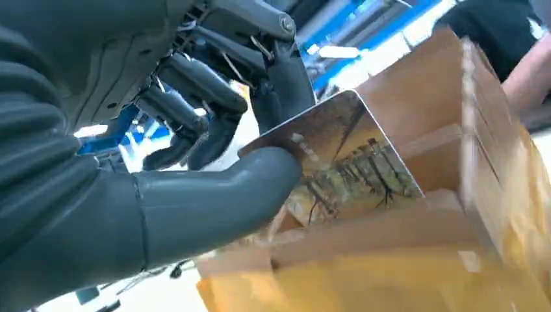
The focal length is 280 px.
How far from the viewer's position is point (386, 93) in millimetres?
216

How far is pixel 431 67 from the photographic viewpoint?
0.192m

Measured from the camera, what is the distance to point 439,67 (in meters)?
0.188

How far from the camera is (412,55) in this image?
203 mm

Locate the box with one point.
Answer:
(416, 241)

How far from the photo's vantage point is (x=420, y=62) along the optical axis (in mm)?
197

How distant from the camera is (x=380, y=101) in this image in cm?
22.0

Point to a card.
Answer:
[344, 163]

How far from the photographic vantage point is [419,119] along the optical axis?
203 mm

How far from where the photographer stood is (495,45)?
0.579 metres
